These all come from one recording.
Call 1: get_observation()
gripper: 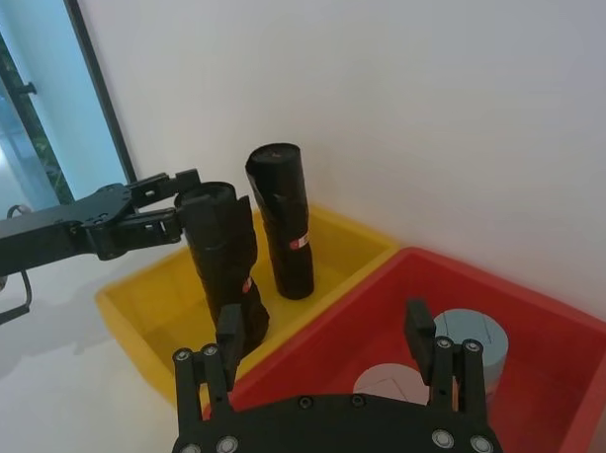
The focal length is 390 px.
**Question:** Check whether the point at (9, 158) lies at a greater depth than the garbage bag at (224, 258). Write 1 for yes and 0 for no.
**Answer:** 1

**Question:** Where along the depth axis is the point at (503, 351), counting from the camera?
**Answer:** I'd say 24.1 cm.

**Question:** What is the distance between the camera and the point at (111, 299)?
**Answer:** Roughly 35.5 cm.

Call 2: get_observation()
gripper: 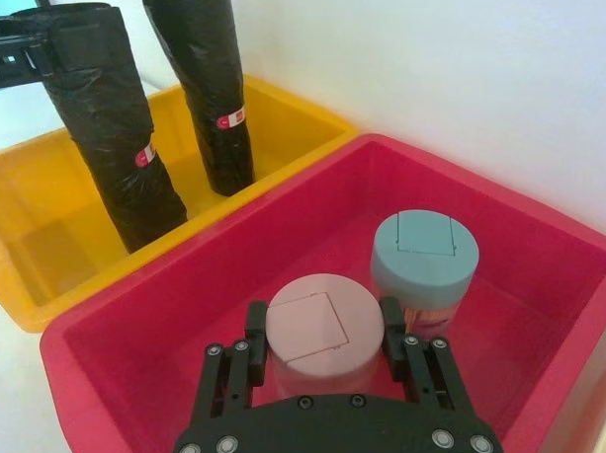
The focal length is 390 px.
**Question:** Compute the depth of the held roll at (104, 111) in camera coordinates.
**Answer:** Somewhere near 20.6 cm.

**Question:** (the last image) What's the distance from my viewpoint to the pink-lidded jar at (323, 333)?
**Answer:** Close to 15.4 cm.

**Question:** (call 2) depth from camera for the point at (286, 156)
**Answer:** The point at (286, 156) sits about 35.2 cm away.

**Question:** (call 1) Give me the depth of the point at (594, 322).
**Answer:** That's 26.7 cm.

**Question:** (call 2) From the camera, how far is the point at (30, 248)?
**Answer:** Its depth is about 29.9 cm.

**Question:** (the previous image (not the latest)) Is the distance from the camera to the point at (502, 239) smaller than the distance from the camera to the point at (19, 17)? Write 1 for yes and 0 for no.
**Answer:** 1

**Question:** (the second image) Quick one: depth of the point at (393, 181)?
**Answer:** I'd say 27.2 cm.

